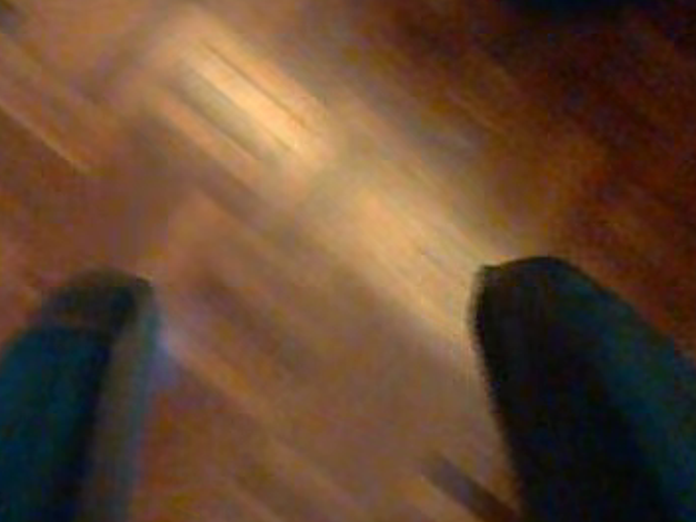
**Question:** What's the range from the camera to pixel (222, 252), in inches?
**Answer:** Around 26.5 inches.

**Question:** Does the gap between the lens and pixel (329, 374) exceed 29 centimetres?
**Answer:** Yes.

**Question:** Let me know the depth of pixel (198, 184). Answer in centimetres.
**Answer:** Around 67.2 centimetres.

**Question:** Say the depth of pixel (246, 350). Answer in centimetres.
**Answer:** Around 67.2 centimetres.

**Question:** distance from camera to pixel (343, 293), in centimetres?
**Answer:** Around 69.2 centimetres.

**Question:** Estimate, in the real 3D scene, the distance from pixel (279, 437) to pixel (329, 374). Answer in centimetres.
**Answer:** Around 6.8 centimetres.

